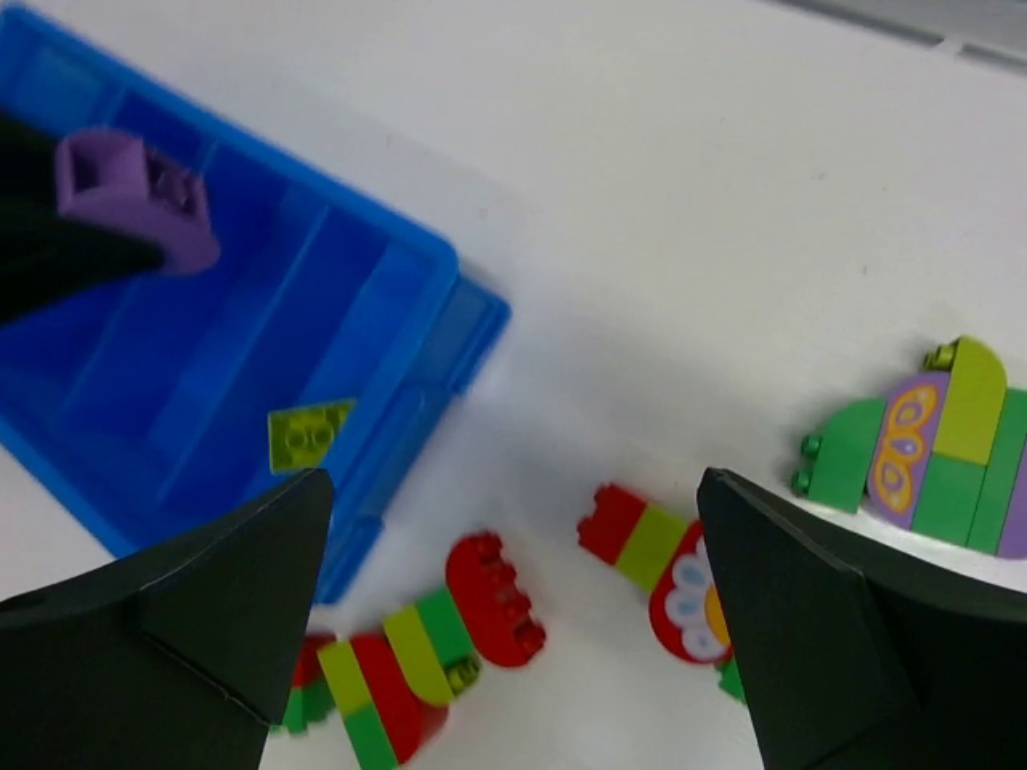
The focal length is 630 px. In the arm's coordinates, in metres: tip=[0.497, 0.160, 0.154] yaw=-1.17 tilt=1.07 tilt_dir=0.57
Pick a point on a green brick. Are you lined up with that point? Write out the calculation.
Green brick: pixel (950, 490)
Going straight down, the gripper lands at: (607, 498)
Gap right in the image: about 0.132 m
Gap up in the image: about 0.001 m
Image right, in the arm's axes = (cos(yaw), sin(yaw)) = (cos(-1.17), sin(-1.17)) = (0.390, -0.921)
Image up, in the arm's axes = (-sin(yaw), cos(yaw)) = (0.921, 0.390)
Move = gap right * image right + gap up * image up = 0.132 * (0.390, -0.921) + 0.001 * (0.921, 0.390) = (0.052, -0.121) m
Goal = tip + move = (0.497, 0.160) + (0.052, -0.121) = (0.549, 0.039) m
Length of the move = sqrt(0.052^2 + (-0.121)^2) = 0.132 m
Lined up (within 0.02 m)? 0.132 >= 0.02, so no
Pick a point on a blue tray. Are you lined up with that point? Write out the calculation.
Blue tray: pixel (140, 385)
Going straight down, the gripper lands at: (607, 498)
Gap right in the image: about -0.277 m
Gap up in the image: about 0.069 m
Image right, in the arm's axes = (cos(yaw), sin(yaw)) = (cos(-1.17), sin(-1.17)) = (0.390, -0.921)
Image up, in the arm's axes = (-sin(yaw), cos(yaw)) = (0.921, 0.390)
Move = gap right * image right + gap up * image up = -0.277 * (0.390, -0.921) + 0.069 * (0.921, 0.390) = (-0.044, 0.282) m
Goal = tip + move = (0.497, 0.160) + (-0.044, 0.282) = (0.453, 0.442) m
Length of the move = sqrt((-0.044)^2 + 0.282^2) = 0.285 m
Lined up (within 0.02 m)? 0.285 >= 0.02, so no
